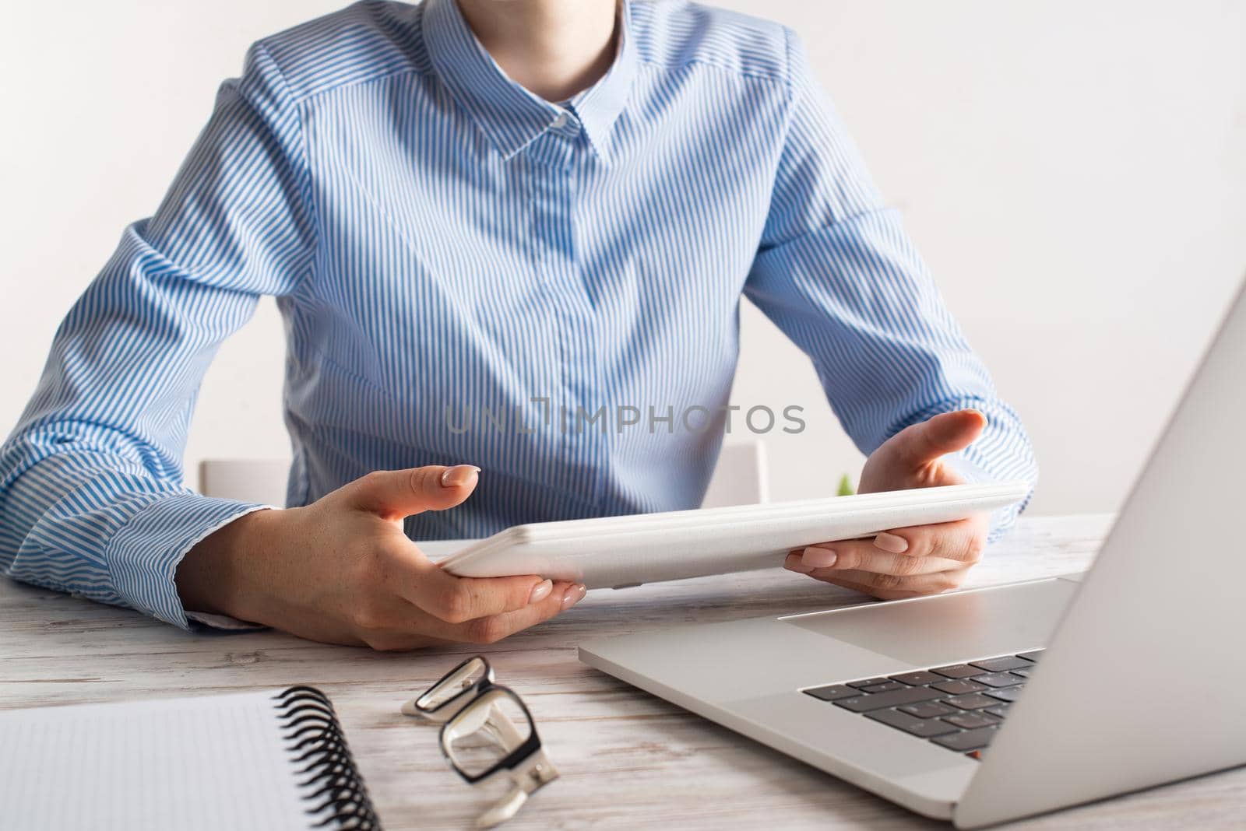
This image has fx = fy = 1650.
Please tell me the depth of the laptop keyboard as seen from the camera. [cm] 63.2
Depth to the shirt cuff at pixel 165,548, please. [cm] 80.4
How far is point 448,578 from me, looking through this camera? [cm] 70.8
